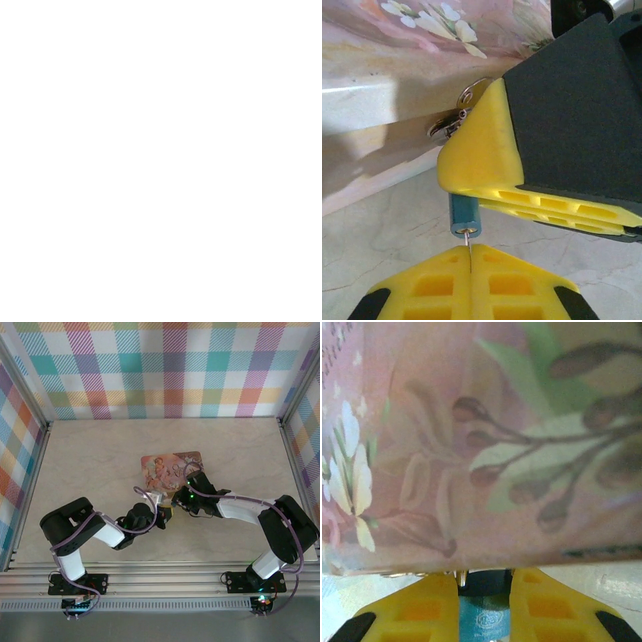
Of the two, the spot at x=610, y=209 and the key at x=467, y=239, which one is farther back?
Answer: the key at x=467, y=239
Identify the one closer to the camera: the pink printed tin at x=359, y=113 or the tiny teal padlock at x=462, y=213.
Answer: the pink printed tin
Please tell me the depth of the spot at x=552, y=258 as seen from the camera.
Answer: ~0.177 meters
how far past the spot at x=574, y=220 is the spot at x=438, y=190, depth-wise
Answer: ~0.066 meters
From where the camera is, is the spot at x=391, y=61 the more distant one compared to the spot at x=634, y=271? Yes or no?
Answer: no
